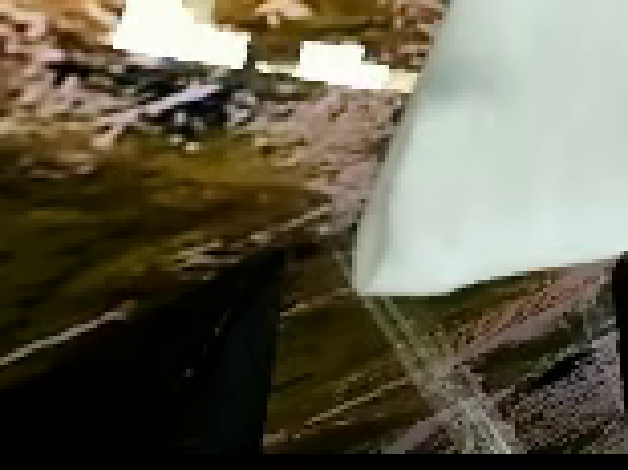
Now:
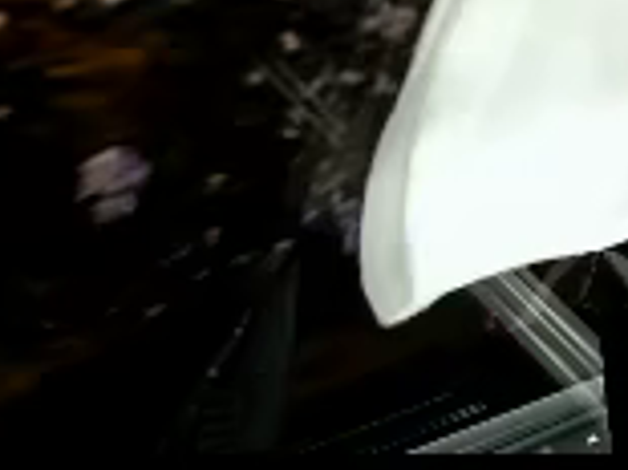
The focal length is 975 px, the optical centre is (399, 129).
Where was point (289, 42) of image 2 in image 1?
moved
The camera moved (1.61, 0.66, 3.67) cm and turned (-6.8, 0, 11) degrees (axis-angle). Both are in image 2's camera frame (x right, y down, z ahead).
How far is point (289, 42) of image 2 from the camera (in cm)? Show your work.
Same point in image 1: it moved, so can't triangulate
Depth by eye ≈ 17.4 cm
